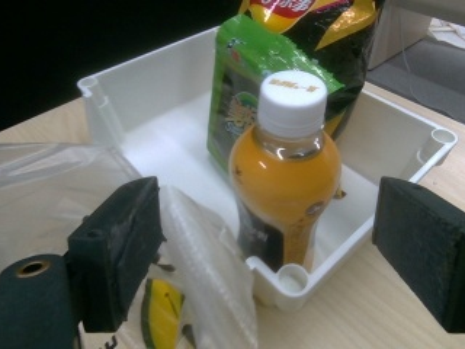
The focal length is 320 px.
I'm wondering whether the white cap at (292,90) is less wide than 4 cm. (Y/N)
Y

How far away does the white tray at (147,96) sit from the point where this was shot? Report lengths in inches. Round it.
Roughly 15 in from the viewpoint.

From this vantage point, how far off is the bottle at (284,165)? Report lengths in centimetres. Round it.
The camera is 15 cm from the bottle at (284,165).

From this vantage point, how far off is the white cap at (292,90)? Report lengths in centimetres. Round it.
Approximately 13 cm.

